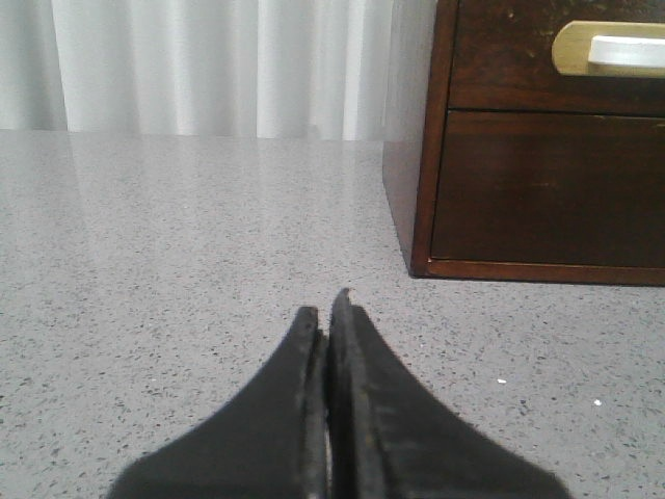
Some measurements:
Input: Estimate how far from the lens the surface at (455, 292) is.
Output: It's roughly 13.0 in from the lens.
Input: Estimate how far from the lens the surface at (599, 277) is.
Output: It's roughly 13.5 in from the lens.
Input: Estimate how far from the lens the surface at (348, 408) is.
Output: It's roughly 3.1 in from the lens.
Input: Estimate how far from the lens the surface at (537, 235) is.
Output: It's roughly 13.2 in from the lens.
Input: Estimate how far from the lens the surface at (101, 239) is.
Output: It's roughly 15.6 in from the lens.
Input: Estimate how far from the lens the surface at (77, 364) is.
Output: It's roughly 10.1 in from the lens.
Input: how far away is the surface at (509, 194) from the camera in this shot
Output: Maybe 12.8 in.
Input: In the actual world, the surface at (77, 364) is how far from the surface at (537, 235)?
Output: I get 11.0 in.
